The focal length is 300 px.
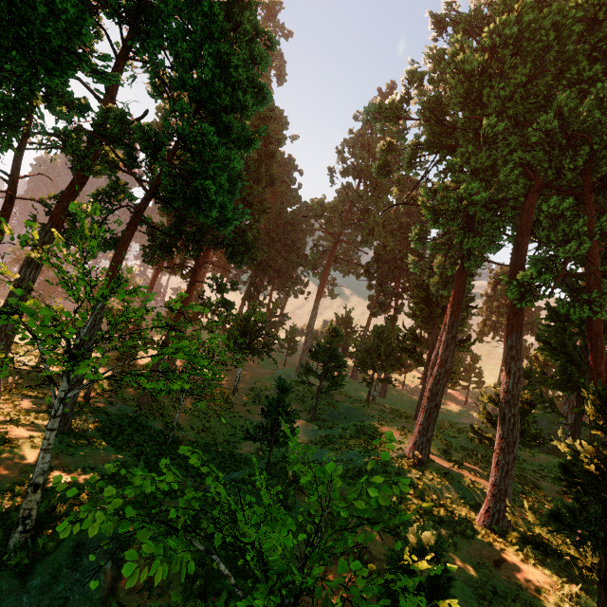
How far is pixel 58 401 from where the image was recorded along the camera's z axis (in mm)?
6984

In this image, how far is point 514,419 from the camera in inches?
457

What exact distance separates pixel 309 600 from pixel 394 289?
43002mm

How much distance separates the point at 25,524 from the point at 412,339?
32241mm

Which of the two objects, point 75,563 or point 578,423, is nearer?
point 75,563

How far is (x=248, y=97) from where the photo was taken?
14.6 meters

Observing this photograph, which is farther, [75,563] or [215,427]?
[215,427]

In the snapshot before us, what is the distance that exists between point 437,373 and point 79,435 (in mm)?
16929

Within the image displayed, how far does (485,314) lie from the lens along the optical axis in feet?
160

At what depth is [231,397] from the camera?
3069 cm

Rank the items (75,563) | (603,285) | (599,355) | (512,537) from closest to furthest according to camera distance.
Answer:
(75,563) < (512,537) < (603,285) < (599,355)

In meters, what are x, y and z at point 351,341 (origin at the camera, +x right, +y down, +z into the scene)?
(8.15, 6.53, 51.62)

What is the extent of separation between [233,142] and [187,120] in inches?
103

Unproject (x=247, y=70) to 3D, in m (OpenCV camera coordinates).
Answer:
(-3.02, -12.47, 16.25)

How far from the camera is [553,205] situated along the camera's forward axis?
32.6 ft

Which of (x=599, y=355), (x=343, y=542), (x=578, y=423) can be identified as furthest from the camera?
(x=578, y=423)

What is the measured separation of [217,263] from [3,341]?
156 feet

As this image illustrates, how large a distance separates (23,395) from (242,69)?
21311 millimetres

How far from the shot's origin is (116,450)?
13242 millimetres

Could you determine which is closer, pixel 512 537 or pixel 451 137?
pixel 512 537

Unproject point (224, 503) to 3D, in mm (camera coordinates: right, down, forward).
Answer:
(-889, 2242, 3408)

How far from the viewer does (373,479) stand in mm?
3080

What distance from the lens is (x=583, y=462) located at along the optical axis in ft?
22.8
